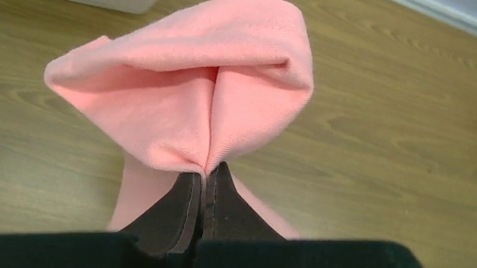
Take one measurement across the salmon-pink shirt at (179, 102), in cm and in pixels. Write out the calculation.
Actual span ≈ 8.3 cm
Endpoints: (108, 134), (309, 45)
Span in pixels = √((309 − 108)² + (134 − 45)²) = 220 px
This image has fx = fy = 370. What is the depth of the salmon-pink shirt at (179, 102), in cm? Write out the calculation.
Depth = focal length × actual span ÷ span in pixels = 370 × 8.3 ÷ 220 = 14.0 cm
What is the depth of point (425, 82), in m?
0.553
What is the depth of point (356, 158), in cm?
47.9
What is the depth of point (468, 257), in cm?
48.8
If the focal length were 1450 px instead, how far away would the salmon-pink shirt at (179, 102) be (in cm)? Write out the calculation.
Depth = focal length × actual span ÷ span in pixels = 1450 × 8.3 ÷ 220 = 54.7 cm
